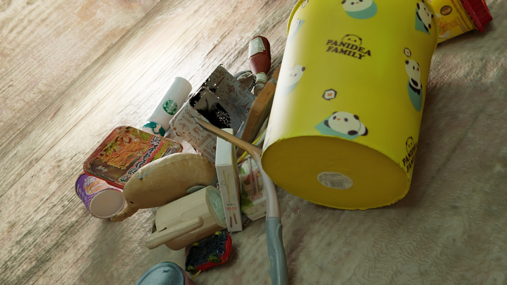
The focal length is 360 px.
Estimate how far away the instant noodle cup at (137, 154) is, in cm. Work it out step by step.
Opposite edges: (83, 170), (183, 148)
True span ~ 23.8 cm
Span in the image = sqrt((183 - 83)**2 + (170 - 148)**2) = 102 px
Depth = focal length * true span / span in the image = 360 * 23.8 / 102 = 84.0 cm
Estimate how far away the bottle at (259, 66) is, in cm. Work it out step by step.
Opposite edges: (255, 36), (259, 93)
True span ~ 14.3 cm
Span in the image = sqrt((259 - 255)**2 + (93 - 36)**2) = 57 px
Depth = focal length * true span / span in the image = 360 * 14.3 / 57 = 90.3 cm
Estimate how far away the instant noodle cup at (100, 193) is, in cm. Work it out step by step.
Opposite edges: (75, 182), (122, 208)
True span ~ 13.1 cm
Span in the image = sqrt((122 - 75)**2 + (208 - 182)**2) = 54 px
Depth = focal length * true span / span in the image = 360 * 13.1 / 54 = 87.3 cm
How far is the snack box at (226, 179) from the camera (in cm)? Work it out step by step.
Opposite edges: (223, 139), (234, 232)
True span ~ 15.1 cm
Span in the image = sqrt((234 - 223)**2 + (232 - 139)**2) = 94 px
Depth = focal length * true span / span in the image = 360 * 15.1 / 94 = 57.8 cm
